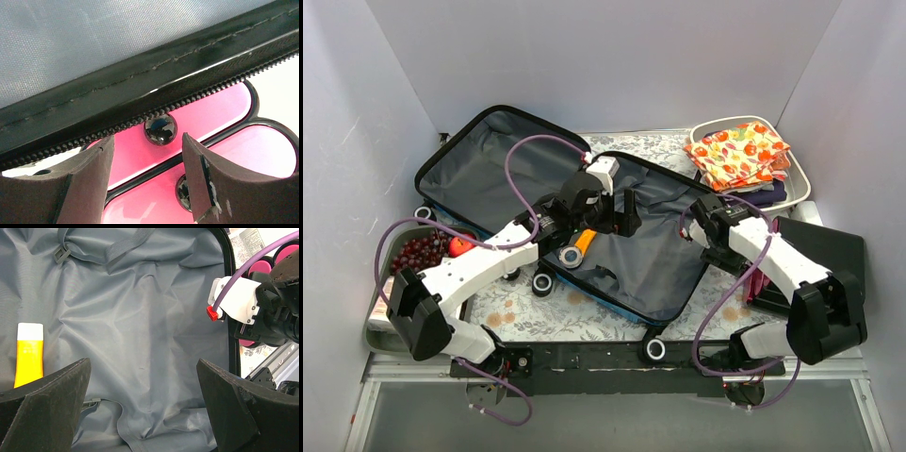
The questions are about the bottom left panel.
Based on this photo, what's the distance between the orange tube at (x=29, y=354) and the surface at (x=245, y=439) (inches)? No need to be exact. Write numbers in words.
Twelve inches.
How much is the distance from the surface at (x=229, y=291) to the surface at (x=123, y=314) (inches)? No need to be exact. Write numbers in words.
Seven inches.
How far into the scene is the surface at (x=35, y=340), counting from the camera (inches)? No need to be exact. Write numbers in words.
Eleven inches.
